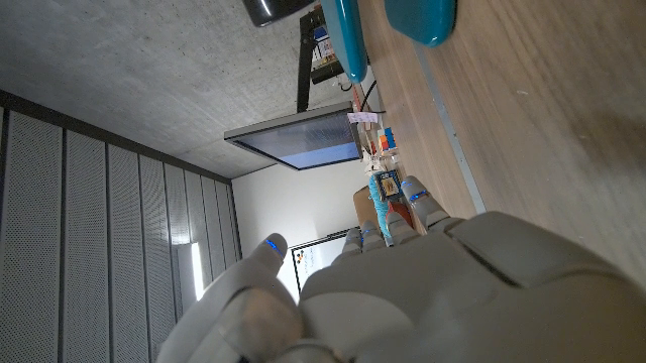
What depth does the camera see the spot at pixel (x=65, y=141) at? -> Around 121cm
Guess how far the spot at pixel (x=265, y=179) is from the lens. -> Around 250cm
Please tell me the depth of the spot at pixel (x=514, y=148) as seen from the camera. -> Around 15cm
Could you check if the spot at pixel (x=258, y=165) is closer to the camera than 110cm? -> No
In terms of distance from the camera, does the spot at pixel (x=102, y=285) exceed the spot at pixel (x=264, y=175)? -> No
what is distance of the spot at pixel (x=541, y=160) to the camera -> Around 13cm
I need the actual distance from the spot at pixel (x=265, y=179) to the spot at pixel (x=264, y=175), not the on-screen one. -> Around 5cm
